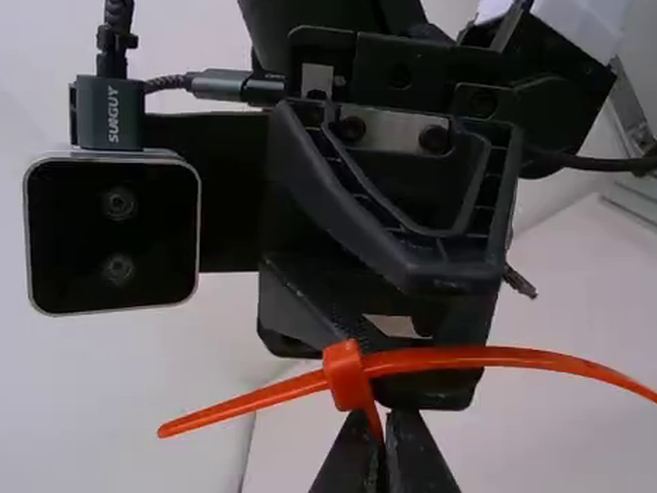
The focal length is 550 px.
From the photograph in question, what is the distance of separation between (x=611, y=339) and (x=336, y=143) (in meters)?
0.572

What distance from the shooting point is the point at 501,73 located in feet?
0.531

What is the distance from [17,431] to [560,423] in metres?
0.526

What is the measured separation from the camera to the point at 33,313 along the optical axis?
659mm

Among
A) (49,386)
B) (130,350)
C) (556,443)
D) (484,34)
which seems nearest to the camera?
(484,34)

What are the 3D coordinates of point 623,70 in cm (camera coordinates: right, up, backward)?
(43.9, 26.2, -76.9)

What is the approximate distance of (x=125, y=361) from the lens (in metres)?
0.755

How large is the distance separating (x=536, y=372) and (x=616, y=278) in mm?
169

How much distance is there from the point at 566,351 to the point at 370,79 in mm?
548

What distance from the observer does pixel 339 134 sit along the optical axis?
137mm

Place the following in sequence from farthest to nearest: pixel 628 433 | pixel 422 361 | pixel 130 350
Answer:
pixel 130 350, pixel 628 433, pixel 422 361

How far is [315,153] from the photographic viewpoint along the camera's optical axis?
0.379 ft

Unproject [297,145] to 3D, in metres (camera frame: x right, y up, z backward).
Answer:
(-0.007, 0.022, -0.121)

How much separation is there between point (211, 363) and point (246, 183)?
2.692ft

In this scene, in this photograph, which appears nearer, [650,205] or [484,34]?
[484,34]

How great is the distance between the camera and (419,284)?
0.090 meters

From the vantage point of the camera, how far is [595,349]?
0.584m

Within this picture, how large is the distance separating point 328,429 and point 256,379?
27.1cm

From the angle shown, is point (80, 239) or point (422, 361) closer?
point (422, 361)

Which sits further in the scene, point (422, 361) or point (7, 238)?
point (7, 238)

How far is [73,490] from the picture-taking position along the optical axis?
22.35 inches

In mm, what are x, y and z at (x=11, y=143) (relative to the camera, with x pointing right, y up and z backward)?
(-445, 146, -810)

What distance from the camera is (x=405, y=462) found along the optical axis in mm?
70
